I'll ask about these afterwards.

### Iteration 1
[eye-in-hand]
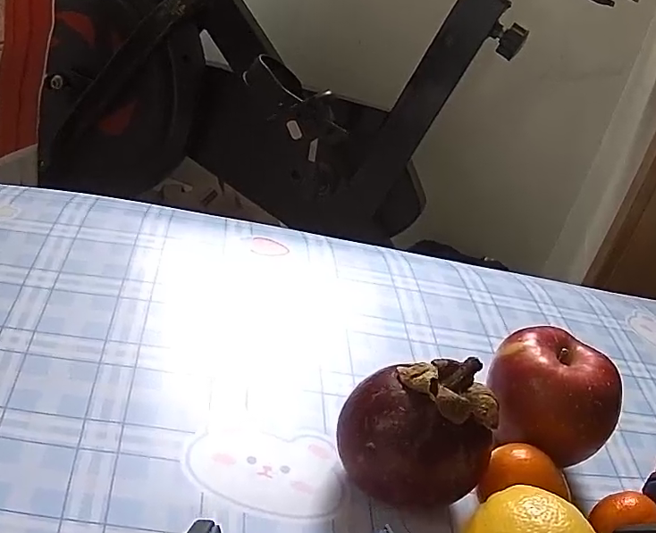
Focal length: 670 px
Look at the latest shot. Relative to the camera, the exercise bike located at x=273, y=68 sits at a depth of 86.1cm.

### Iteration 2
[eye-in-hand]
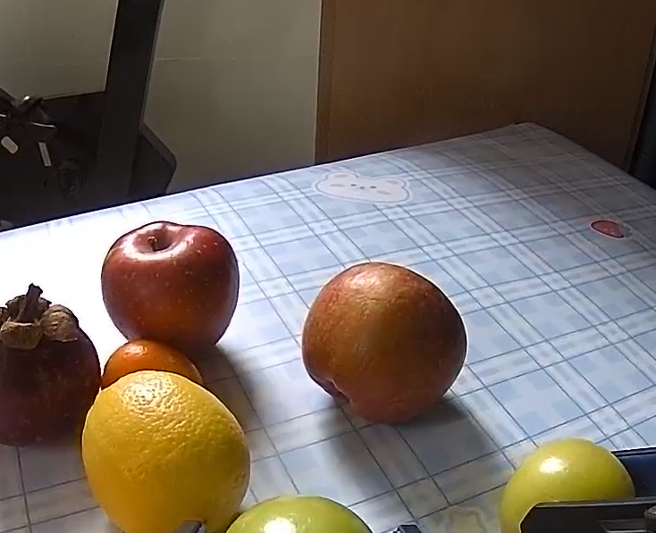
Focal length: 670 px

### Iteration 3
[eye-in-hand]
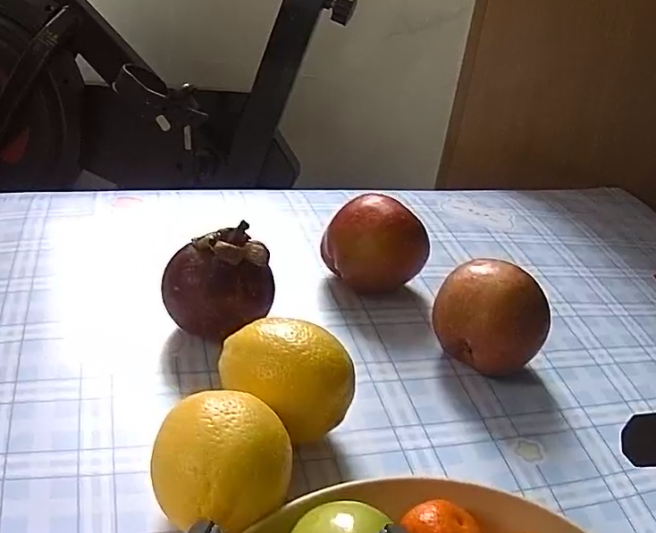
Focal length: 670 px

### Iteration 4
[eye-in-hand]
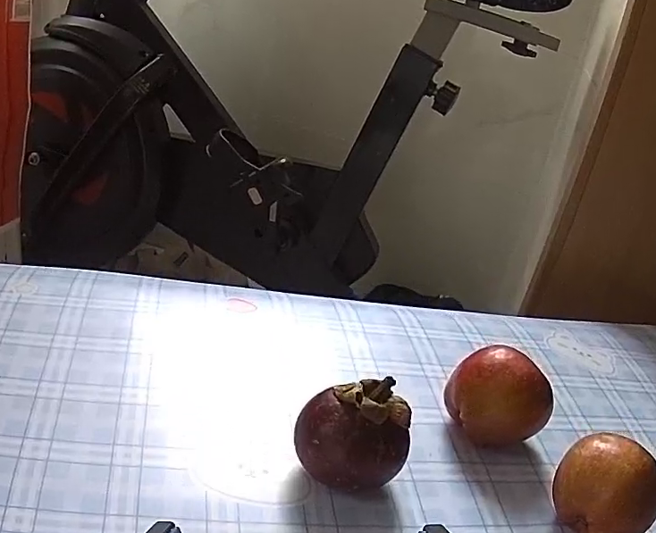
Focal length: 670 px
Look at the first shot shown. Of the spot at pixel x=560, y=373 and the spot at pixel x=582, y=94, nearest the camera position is the spot at pixel x=560, y=373.
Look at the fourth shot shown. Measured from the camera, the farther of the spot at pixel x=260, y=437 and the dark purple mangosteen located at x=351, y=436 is the spot at pixel x=260, y=437.
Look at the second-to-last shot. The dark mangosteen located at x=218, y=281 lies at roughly 34.0cm from the camera.
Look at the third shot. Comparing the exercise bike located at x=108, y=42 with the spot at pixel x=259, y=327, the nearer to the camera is the spot at pixel x=259, y=327.
